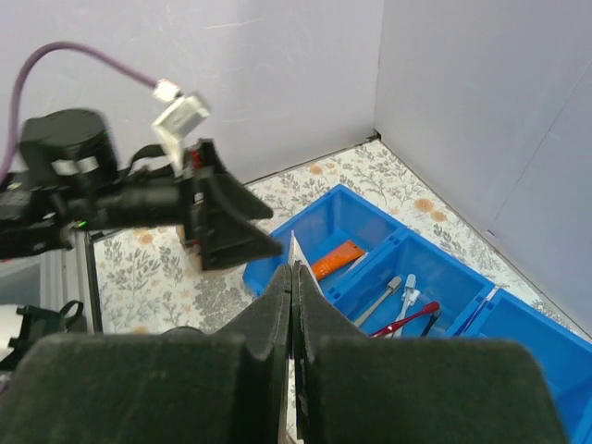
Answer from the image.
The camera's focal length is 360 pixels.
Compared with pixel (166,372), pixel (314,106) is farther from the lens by 81 centimeters.
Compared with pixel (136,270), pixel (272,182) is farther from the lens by 13 centimeters.
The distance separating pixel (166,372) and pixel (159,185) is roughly 35 centimeters.
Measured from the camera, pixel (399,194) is 79 centimeters away.
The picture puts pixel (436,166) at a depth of 78 centimeters.
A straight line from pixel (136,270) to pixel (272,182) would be 35 centimeters long.
